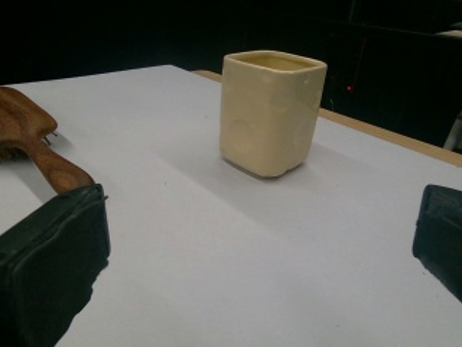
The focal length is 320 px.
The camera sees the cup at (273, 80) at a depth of 10 in.
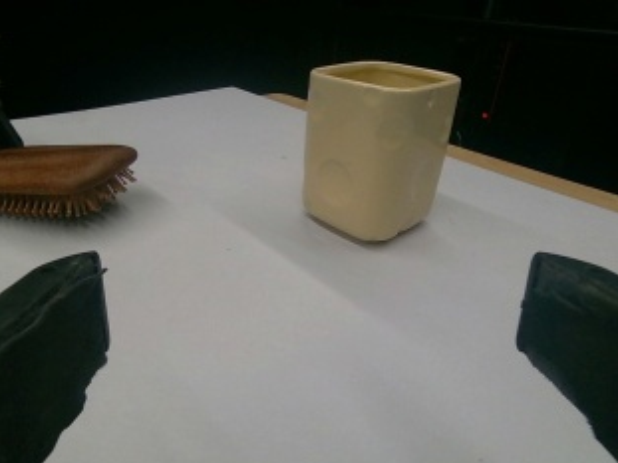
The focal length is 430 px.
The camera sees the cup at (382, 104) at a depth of 10 in.
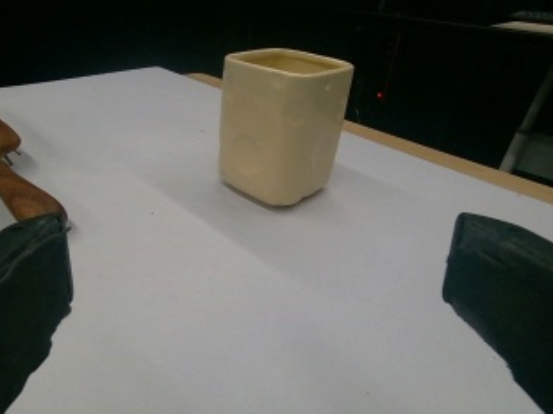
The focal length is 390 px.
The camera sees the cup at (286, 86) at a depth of 10 in.
